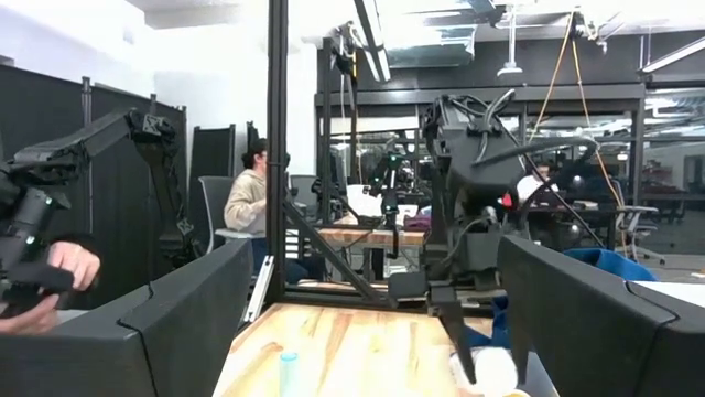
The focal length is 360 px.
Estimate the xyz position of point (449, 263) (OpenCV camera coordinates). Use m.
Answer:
(0.097, 0.063, 0.350)

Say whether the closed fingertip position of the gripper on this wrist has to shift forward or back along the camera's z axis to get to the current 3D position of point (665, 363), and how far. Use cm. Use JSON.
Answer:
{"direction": "back", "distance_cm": 5.2}

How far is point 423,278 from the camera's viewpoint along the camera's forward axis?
358mm

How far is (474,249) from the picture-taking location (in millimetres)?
330

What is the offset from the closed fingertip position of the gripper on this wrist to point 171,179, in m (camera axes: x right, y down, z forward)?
(-0.391, -0.059, 0.651)

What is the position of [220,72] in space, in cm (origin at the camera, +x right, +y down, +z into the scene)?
(-130.4, -126.6, 359.6)

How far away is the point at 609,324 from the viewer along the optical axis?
67 mm

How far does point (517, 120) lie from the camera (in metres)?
4.330

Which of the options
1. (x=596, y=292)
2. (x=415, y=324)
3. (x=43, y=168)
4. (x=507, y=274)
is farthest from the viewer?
(x=415, y=324)

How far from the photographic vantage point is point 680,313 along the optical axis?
0.061 metres

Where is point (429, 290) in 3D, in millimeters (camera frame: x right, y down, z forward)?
(78, 91, 356)

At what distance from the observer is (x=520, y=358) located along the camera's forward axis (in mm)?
328

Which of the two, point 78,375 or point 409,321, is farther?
point 409,321

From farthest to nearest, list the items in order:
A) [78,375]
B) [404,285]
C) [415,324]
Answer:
[415,324] > [404,285] > [78,375]

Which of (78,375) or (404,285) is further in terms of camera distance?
(404,285)

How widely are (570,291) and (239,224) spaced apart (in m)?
1.861

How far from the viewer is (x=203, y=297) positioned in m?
0.079

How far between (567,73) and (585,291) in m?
4.964

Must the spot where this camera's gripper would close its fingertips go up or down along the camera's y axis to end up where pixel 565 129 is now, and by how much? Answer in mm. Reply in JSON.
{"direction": "up", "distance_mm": 829}

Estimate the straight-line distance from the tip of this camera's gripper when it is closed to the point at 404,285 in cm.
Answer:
26.1

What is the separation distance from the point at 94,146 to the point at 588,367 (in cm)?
71.0

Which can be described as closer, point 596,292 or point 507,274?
point 596,292

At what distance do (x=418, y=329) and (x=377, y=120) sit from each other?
398.0 centimetres

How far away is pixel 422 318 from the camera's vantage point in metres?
0.735

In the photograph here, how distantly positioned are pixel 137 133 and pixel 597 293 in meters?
0.798

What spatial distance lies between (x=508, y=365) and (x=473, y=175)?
18.2cm

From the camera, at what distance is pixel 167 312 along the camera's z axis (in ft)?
0.219
